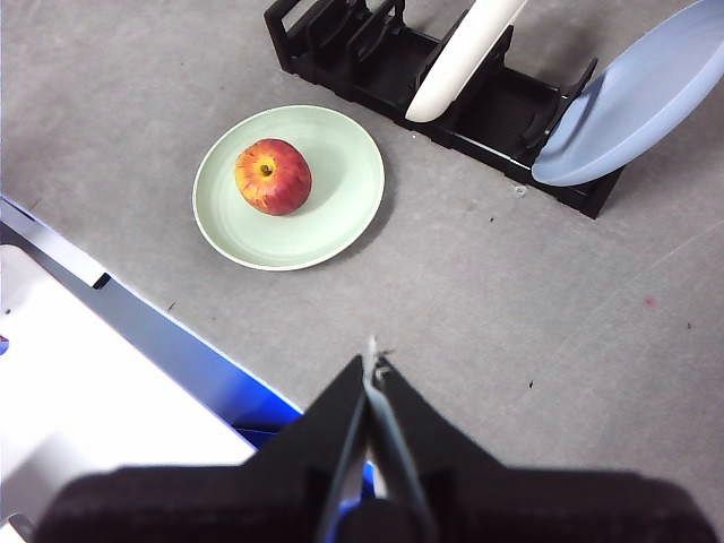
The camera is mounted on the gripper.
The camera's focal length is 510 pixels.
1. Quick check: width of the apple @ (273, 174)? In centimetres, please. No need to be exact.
7 cm
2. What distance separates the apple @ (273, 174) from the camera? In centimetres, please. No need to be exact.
48 cm
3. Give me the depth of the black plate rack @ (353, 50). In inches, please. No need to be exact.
21 in
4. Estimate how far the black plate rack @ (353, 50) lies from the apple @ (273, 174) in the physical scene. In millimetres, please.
168 mm
